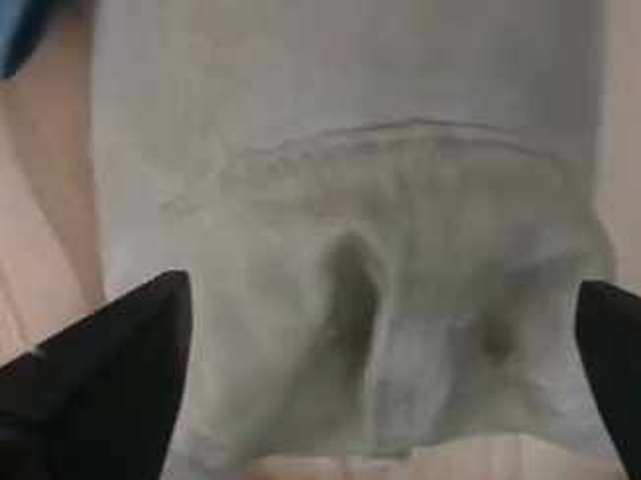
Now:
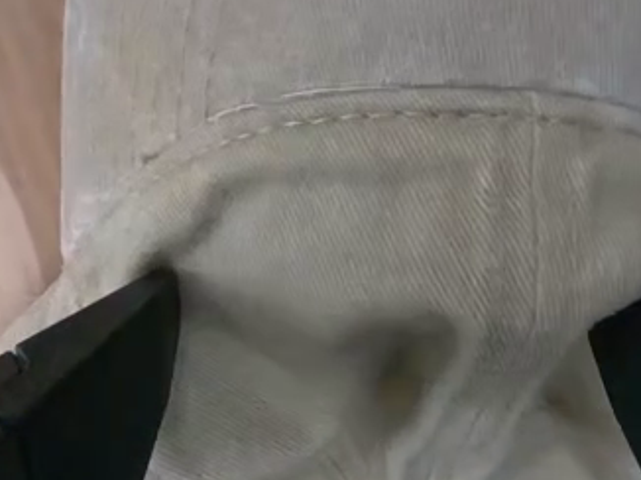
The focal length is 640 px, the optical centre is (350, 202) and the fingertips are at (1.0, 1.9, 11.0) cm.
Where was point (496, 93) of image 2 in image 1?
[390, 129]
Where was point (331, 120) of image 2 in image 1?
[286, 162]
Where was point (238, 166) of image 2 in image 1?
[228, 201]
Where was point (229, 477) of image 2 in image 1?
[235, 420]
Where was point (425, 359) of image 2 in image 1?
[370, 319]
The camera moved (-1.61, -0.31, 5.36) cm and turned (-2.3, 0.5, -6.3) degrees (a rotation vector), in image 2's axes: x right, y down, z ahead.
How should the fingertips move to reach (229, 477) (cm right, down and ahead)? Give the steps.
In image 1: (235, 420)
Lens distortion: small
With the camera's turn undone = (235, 420) rotated by (2.3, -0.5, 6.3) degrees = (209, 378)
Disparity in y = 378 - 477 = -99 px
Pixels from centre = 378 - 202 = 176 px
Depth = (focal length * move down - pixels from centre * move ahead) / disparity = (640 * (-0.31) - 176 * 5.36) / (-99) = (-198.4 - 943.36) / (-99) = -1141.76 / (-99) = 11.5 cm
Right of the camera = (x - centre x) * depth / focal length = (229 - 350) * 11.5 / 640 = -2.2 cm
Down from the camera = (y - centre y) * depth / focal length = (477 - 202) * 11.5 / 640 = 4.9 cm
From the fingertips = (right, down, depth) - fingertips = (-2.2, 4.9, 11.5) - (1.0, 1.9, 11.0) = (-3.2, 3.0, 0.5) cm
Is that point where the fingertips would close? no
